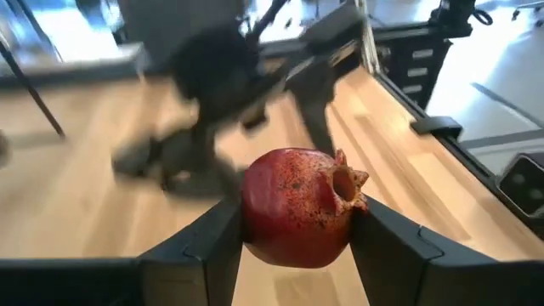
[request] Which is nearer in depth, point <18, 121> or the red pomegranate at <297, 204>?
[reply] the red pomegranate at <297, 204>
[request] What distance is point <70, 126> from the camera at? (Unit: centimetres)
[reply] around 41.3 cm
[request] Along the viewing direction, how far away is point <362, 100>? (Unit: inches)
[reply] around 16.6 in
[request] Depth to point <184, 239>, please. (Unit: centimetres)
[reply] around 6.6 cm
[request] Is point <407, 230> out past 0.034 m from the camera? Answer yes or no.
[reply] yes
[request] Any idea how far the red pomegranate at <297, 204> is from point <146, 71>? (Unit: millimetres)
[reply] around 542 mm
